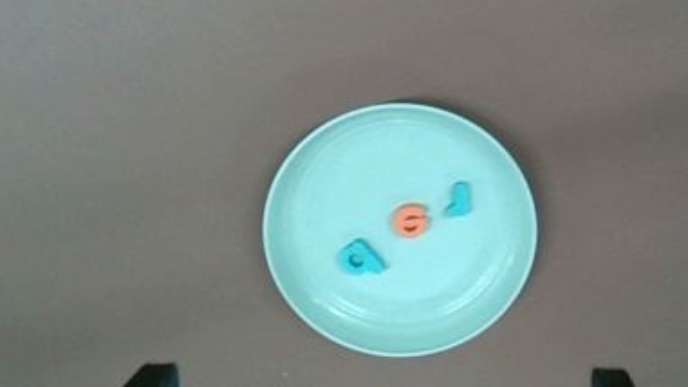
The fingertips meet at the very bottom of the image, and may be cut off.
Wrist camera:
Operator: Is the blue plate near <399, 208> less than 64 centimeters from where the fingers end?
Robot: Yep.
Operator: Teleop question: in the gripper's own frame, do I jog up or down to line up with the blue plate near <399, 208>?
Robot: Down.
